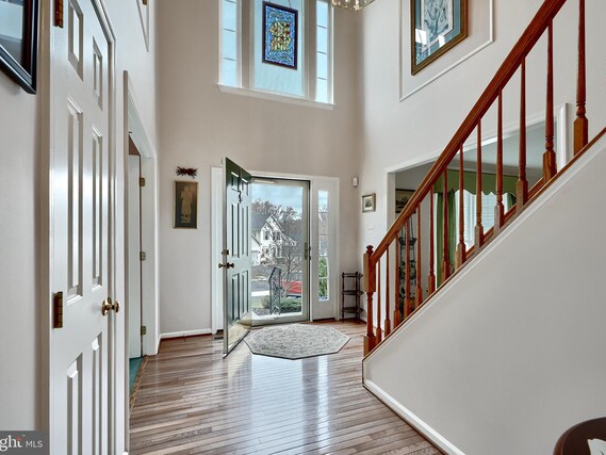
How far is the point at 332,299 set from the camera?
191 inches

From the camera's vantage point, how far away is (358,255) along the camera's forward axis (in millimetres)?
4866

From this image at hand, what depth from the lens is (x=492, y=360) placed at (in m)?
1.59

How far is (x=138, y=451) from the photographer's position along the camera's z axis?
1.93 meters

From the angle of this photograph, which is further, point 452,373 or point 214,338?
point 214,338

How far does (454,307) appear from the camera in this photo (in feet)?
6.01

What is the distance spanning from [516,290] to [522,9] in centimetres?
233

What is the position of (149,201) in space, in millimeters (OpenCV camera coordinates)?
(-1512, -254, 3438)

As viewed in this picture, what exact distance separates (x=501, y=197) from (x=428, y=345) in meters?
0.96

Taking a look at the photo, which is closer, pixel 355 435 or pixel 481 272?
pixel 481 272

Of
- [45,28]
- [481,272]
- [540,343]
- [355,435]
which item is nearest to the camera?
[45,28]

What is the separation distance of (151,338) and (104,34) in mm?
2822

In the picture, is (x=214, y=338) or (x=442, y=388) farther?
(x=214, y=338)

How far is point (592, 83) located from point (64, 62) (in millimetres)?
2783

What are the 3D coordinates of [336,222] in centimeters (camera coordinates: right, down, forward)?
(47, -8, 482)

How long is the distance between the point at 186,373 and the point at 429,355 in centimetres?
208

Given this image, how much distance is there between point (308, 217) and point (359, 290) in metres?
1.24

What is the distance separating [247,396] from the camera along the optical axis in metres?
2.57

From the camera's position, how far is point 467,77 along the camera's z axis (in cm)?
304

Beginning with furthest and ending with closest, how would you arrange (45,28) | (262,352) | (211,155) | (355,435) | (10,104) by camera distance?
(211,155) > (262,352) > (355,435) > (45,28) > (10,104)

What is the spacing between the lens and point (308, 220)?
4781mm

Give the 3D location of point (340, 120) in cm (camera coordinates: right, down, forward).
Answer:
(54, -151, 484)

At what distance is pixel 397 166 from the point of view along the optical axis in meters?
4.01
